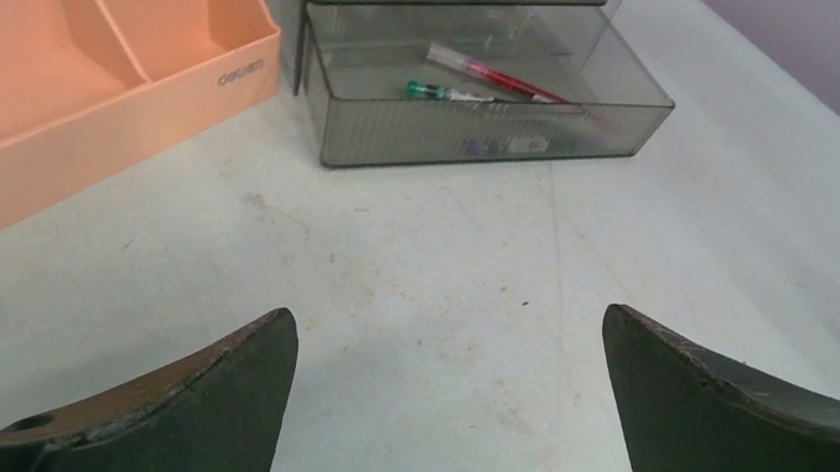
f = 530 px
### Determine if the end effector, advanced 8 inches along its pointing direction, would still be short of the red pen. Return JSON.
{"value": true}

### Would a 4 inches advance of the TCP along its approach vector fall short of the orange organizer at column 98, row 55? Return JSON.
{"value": true}

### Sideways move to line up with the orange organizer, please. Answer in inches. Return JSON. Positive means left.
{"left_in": 6.8}

